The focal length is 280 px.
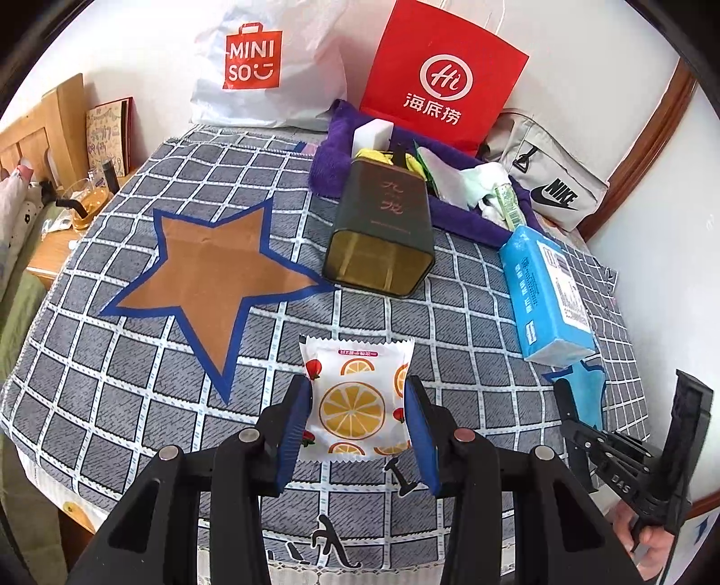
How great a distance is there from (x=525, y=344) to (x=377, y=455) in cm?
22.2

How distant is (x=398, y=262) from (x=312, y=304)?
0.248ft

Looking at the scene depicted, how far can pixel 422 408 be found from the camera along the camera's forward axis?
0.095 m

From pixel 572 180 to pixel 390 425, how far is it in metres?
0.618

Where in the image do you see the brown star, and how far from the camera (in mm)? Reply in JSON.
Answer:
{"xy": [207, 275], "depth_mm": 204}

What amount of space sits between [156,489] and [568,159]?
69.1 cm

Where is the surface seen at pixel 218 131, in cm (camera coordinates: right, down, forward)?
(-20.4, -27.1, 31.1)

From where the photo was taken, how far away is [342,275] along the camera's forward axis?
23.1cm

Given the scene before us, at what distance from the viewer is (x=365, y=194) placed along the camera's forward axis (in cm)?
21.2

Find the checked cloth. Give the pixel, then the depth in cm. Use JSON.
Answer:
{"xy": [135, 387], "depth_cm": 14.4}

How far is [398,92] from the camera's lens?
0.340 meters

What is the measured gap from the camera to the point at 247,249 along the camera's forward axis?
22.7 cm

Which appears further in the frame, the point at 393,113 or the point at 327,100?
the point at 393,113

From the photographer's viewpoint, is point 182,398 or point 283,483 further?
point 182,398

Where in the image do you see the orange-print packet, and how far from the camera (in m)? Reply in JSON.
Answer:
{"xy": [353, 403], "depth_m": 0.120}

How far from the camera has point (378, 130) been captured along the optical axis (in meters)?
0.312

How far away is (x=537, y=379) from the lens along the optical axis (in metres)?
0.245

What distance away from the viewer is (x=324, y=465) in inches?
6.32

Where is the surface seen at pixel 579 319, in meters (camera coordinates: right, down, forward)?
(0.246, 0.007, 0.232)

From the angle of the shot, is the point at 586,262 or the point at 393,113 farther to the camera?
the point at 586,262
